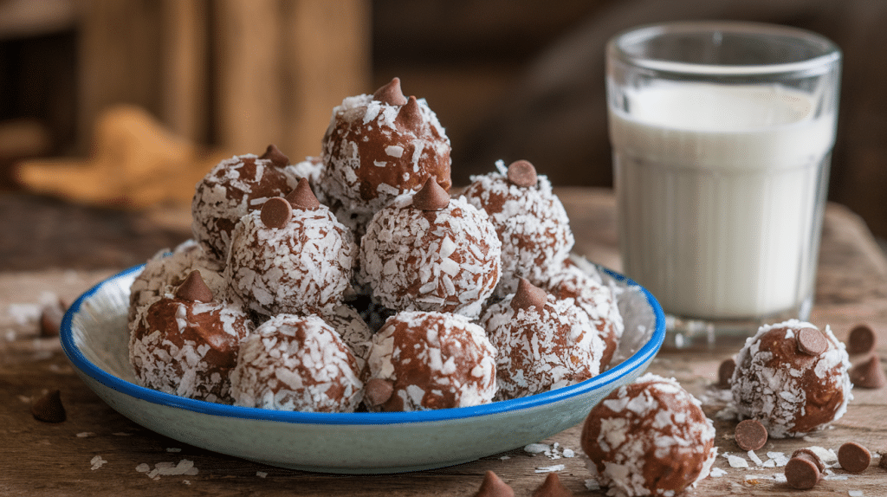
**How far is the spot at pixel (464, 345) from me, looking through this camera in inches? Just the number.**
13.0

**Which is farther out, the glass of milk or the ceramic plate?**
glass of milk

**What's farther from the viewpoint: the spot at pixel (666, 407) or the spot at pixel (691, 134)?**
spot at pixel (691, 134)

